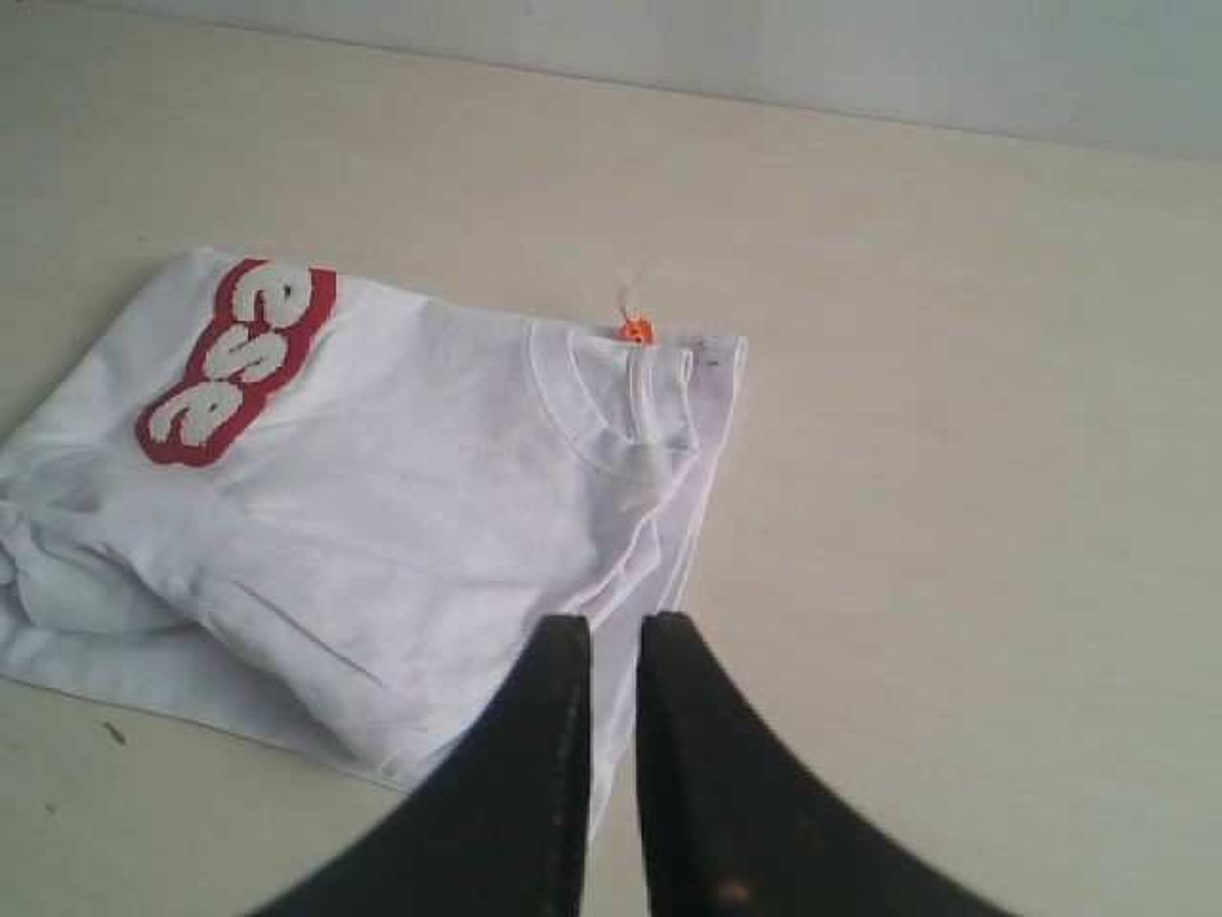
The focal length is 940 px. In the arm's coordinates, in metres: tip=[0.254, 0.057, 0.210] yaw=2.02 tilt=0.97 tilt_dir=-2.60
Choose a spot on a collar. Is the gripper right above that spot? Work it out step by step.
Collar: at (611, 392)
Going straight down, the gripper lands: below the image
Gap right in the image ≈ -0.025 m
Gap up in the image ≈ 0.222 m
Image right, in the arm's axes = (cos(yaw), sin(yaw)) = (cos(2.02), sin(2.02)) = (-0.434, 0.901)
Image up, in the arm's axes = (-sin(yaw), cos(yaw)) = (-0.901, -0.434)
Move = gap right × image right + gap up × image up = -0.025 × (-0.434, 0.901) + 0.222 × (-0.901, -0.434) = (-0.189, -0.119) m
Target = tip + move = (0.254, 0.057) + (-0.189, -0.119) = (0.065, -0.062) m
Distance to move = √((-0.189)² + (-0.119)²) = 0.223 m
Lined up (within 0.02 m)? 0.223 ≥ 0.02, so no
